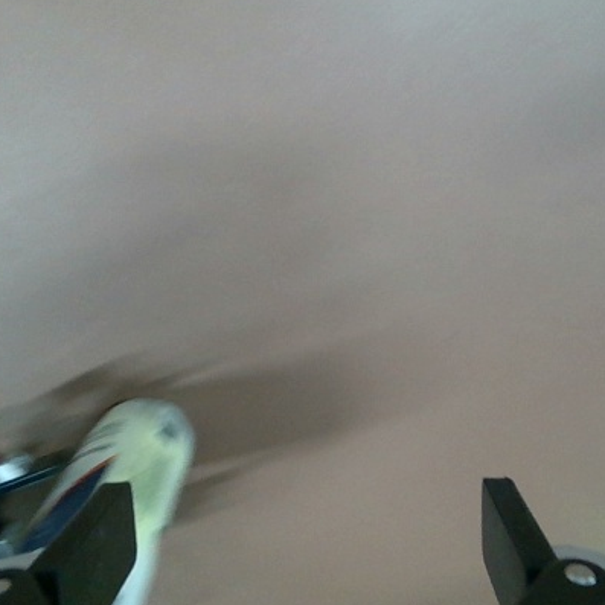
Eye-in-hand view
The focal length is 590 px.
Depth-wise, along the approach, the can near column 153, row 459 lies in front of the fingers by 22.4cm.
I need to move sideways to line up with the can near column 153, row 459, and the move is 11.8cm left.
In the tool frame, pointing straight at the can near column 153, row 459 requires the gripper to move down.
